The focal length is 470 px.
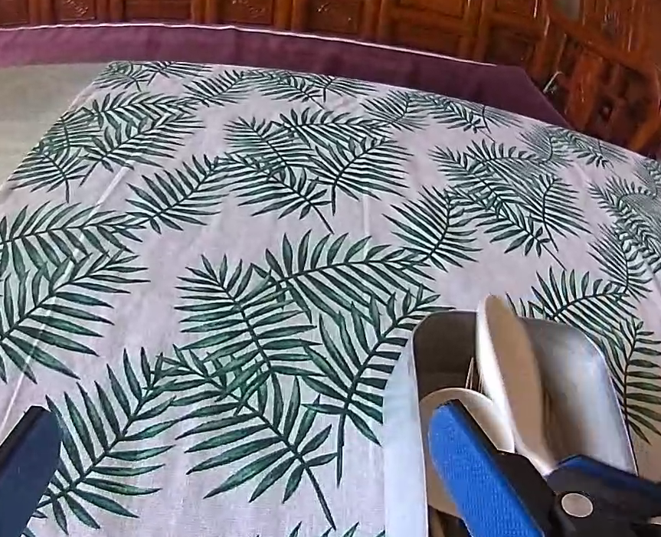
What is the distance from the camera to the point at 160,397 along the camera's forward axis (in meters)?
0.23

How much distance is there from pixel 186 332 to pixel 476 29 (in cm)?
116.8

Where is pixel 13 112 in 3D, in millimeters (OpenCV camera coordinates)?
(-342, -179, 413)

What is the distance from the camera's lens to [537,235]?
0.40 m

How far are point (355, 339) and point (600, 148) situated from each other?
0.55 meters

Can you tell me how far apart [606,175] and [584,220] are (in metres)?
0.16

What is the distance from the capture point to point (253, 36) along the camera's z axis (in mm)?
971

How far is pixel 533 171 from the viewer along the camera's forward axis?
49.0 centimetres

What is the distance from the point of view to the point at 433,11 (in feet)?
3.50

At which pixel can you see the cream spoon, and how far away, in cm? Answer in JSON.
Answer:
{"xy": [508, 368], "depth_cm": 16.7}

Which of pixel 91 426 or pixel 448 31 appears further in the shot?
pixel 448 31

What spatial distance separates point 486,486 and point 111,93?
52.1cm

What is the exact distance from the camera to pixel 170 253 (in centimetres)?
30.1

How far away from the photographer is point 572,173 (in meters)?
0.51

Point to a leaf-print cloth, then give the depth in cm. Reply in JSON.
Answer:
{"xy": [247, 230], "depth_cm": 33.0}

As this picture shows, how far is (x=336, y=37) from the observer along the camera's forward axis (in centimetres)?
109.2

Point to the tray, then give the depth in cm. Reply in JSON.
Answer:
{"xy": [400, 484], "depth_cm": 19.4}

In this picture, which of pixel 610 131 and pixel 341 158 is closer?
pixel 341 158

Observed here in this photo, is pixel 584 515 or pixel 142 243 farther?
pixel 142 243

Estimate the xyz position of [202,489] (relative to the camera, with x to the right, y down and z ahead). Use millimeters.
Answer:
(-56, 103, 197)
